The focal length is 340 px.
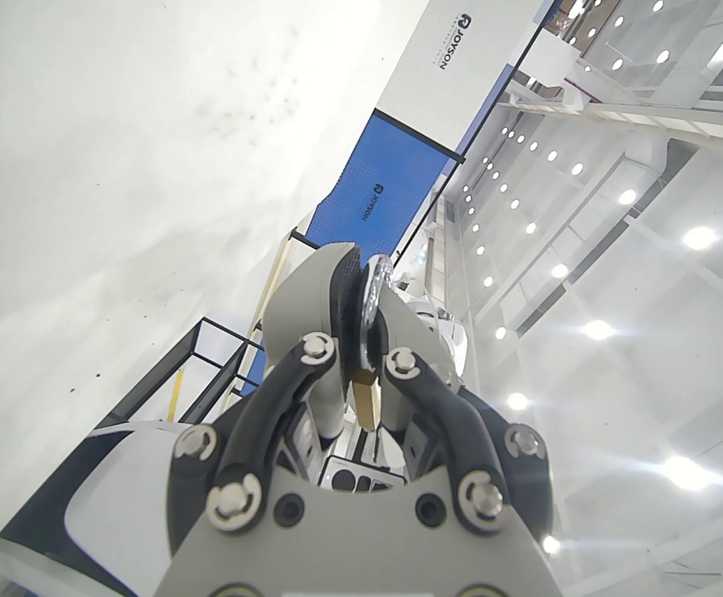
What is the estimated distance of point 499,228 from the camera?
26.169 feet

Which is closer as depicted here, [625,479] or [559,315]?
[625,479]

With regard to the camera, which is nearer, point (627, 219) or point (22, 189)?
point (22, 189)

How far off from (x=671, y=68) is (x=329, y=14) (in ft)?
25.994

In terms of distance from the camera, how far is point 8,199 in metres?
0.091

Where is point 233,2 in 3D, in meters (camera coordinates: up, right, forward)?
(0.119, -0.052, 0.124)

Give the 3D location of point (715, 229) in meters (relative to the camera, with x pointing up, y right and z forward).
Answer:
(0.929, 4.891, 4.180)

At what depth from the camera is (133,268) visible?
17.8cm

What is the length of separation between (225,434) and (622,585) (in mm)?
6496

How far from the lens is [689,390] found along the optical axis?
4029 millimetres

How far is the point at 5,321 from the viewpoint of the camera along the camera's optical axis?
4.60 inches

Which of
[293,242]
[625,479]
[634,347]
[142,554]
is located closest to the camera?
[142,554]

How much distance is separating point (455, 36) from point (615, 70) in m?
6.221

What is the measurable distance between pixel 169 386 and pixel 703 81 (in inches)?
312.29

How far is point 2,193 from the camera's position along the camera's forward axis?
0.291ft

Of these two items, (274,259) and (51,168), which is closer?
(51,168)

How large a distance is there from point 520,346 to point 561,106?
5084 mm

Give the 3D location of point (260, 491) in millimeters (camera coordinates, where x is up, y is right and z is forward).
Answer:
(-36, -19, 64)

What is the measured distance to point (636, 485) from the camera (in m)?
4.243

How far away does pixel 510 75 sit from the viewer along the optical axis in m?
2.359

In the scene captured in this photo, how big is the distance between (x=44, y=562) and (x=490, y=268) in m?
8.310

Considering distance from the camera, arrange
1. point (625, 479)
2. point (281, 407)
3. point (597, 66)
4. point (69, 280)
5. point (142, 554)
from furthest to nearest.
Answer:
point (597, 66) > point (625, 479) > point (142, 554) > point (69, 280) > point (281, 407)

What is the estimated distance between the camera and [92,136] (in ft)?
0.347
